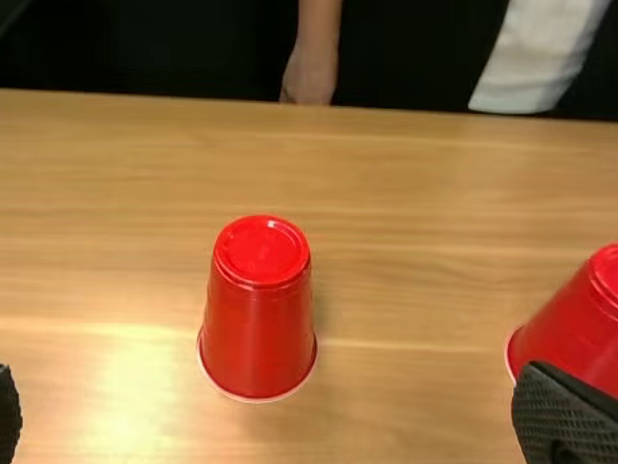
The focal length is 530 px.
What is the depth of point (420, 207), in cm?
54.0
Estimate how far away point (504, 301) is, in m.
0.456
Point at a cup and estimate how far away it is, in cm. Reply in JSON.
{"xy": [258, 337], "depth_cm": 34.7}
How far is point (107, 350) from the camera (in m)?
0.408
